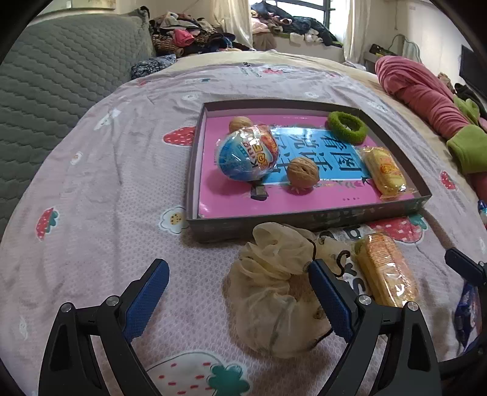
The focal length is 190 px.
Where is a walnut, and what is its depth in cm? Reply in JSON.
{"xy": [303, 174], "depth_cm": 17.7}
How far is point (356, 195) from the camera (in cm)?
18.8
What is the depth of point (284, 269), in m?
0.11
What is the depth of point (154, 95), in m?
0.39
